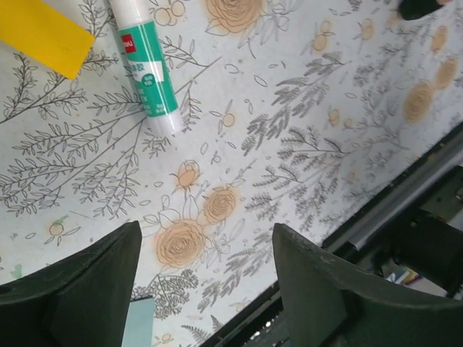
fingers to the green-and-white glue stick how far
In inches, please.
3.6 inches

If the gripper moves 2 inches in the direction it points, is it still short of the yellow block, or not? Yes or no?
yes

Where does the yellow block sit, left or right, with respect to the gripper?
left

